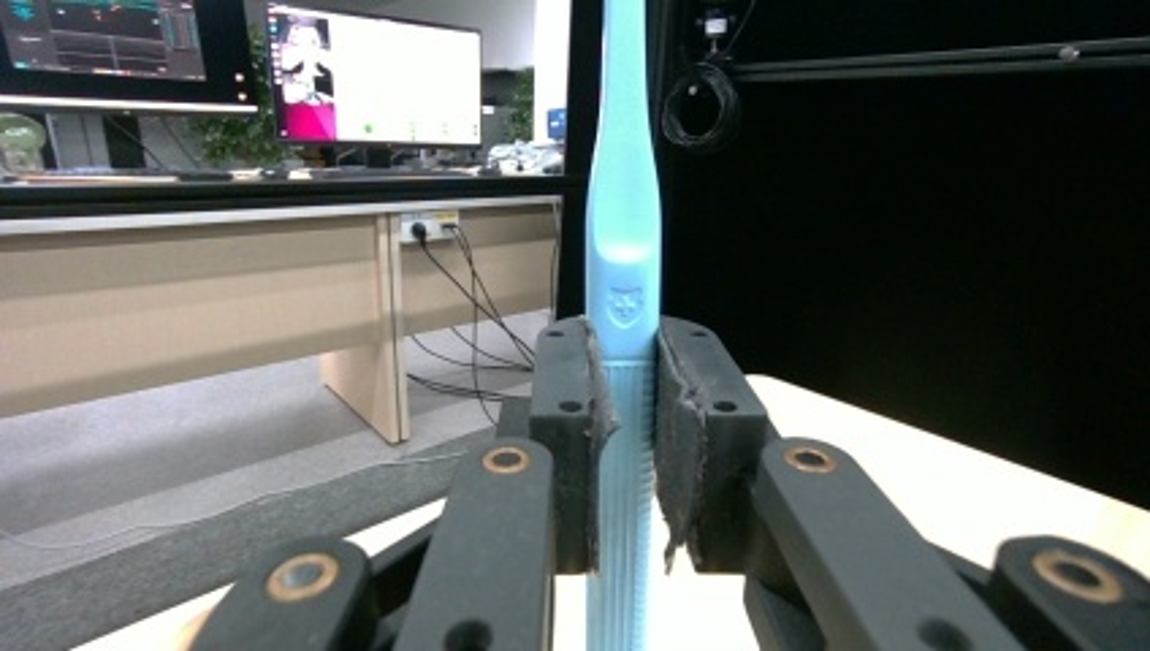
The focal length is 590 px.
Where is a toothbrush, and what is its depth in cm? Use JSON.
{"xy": [625, 231], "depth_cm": 9.5}
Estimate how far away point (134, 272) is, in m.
1.158
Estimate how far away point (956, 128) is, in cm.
92.9
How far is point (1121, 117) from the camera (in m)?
0.789
